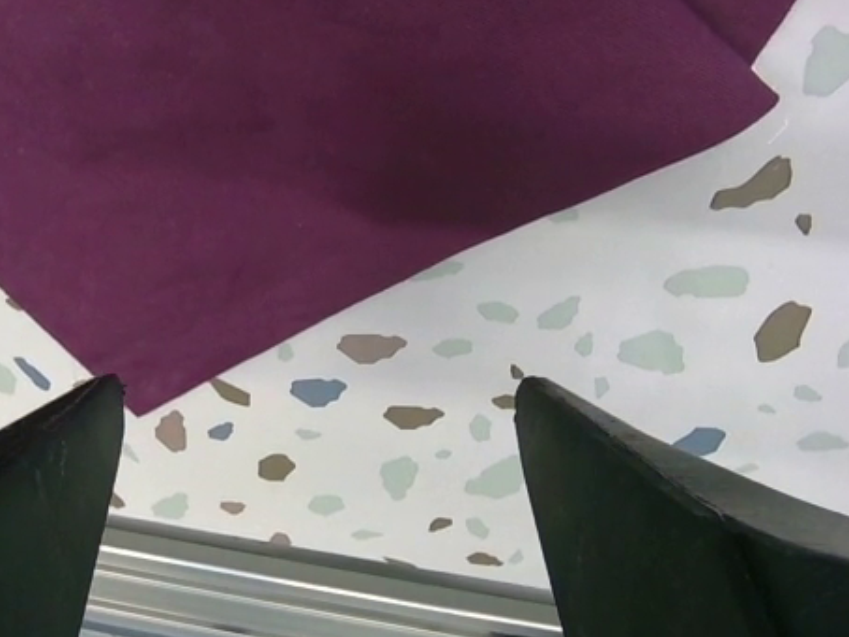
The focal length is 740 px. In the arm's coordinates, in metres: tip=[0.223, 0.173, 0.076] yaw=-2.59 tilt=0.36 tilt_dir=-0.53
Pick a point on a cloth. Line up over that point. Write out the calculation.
Cloth: at (204, 94)
Where the gripper would land: (362, 244)
Offset right in the image ≈ -0.041 m
Offset up in the image ≈ 0.040 m
Image right, in the arm's axes = (cos(yaw), sin(yaw)) = (cos(-2.59), sin(-2.59)) = (-0.852, -0.524)
Image up, in the arm's axes = (-sin(yaw), cos(yaw)) = (0.524, -0.852)
Move = offset right × image right + offset up × image up = -0.041 × (-0.852, -0.524) + 0.040 × (0.524, -0.852) = (0.056, -0.013) m
New position = tip + move = (0.223, 0.173) + (0.056, -0.013) = (0.279, 0.160) m
Length of the move = √(0.056² + (-0.013)²) = 0.057 m
Already lined up (within 0.02 m)? 0.057 ≥ 0.02, so no
